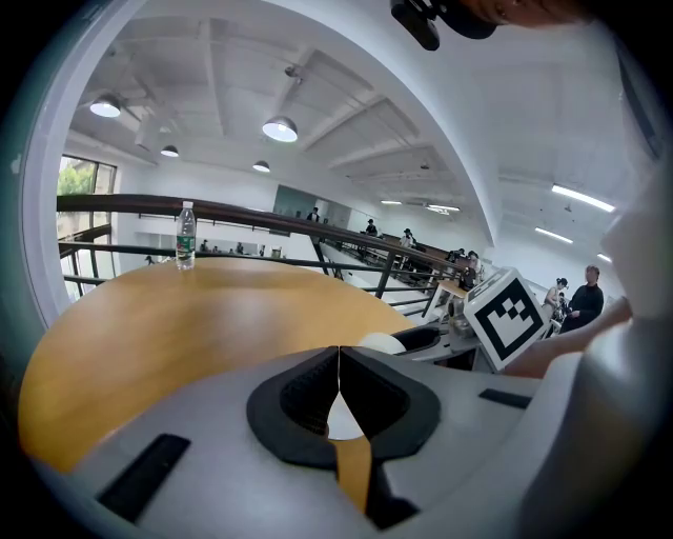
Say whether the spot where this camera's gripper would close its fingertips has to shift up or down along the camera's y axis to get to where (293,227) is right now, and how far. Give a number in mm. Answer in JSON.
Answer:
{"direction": "up", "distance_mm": 255}

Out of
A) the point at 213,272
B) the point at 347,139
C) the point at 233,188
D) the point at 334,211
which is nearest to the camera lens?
the point at 213,272

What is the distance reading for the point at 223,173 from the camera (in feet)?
13.69

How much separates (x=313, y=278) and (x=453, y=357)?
603 mm

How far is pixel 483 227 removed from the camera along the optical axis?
3.12 meters

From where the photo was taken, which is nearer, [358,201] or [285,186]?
[285,186]

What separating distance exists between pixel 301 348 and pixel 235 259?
22.17 inches

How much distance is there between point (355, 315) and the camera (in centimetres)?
48.3

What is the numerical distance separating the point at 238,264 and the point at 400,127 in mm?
4052

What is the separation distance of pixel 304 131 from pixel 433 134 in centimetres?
424.6

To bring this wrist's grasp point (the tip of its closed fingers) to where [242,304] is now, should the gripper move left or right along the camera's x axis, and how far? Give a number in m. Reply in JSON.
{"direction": "left", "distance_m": 0.253}

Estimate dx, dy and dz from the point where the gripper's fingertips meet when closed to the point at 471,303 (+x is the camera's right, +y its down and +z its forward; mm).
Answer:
(112, -21, 6)

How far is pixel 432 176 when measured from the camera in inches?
154.39

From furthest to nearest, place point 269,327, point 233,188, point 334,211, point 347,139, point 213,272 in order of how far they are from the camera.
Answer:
point 334,211, point 233,188, point 347,139, point 213,272, point 269,327

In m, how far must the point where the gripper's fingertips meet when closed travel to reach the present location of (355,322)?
0.35

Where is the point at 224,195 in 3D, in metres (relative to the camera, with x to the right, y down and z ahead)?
(-3.823, -2.468, 4.446)

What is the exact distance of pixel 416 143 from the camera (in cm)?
294.1

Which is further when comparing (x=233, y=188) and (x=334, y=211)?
(x=334, y=211)

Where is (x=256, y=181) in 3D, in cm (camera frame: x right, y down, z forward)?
(-289.5, -308.0, 489.1)

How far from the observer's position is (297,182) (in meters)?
5.52

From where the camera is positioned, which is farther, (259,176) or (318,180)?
(318,180)

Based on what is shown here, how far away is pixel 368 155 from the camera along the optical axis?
4.10 meters

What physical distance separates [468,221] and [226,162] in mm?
8772

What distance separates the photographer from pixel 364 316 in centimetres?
48.9

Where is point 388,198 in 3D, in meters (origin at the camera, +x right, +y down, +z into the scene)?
(2.107, -2.877, 6.089)

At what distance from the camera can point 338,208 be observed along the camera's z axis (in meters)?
6.63

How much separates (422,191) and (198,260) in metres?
6.51
